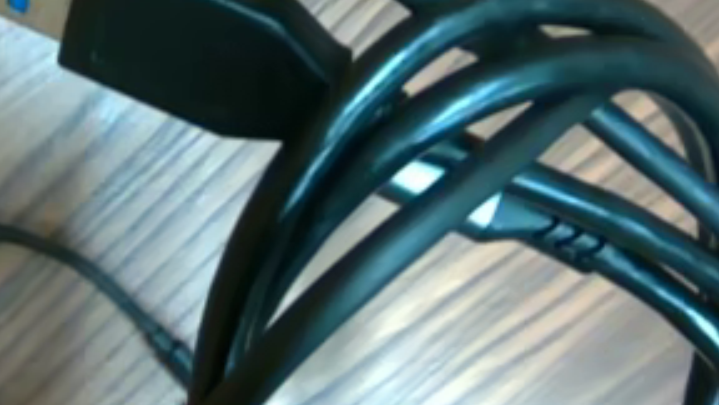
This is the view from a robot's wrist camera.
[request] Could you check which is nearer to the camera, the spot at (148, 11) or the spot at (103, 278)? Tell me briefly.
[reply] The spot at (148, 11) sits closer.
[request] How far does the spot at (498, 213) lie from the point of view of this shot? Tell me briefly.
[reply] The depth is 0.103 m.
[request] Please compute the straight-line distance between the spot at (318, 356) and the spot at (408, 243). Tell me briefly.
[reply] That's roughly 0.185 m.
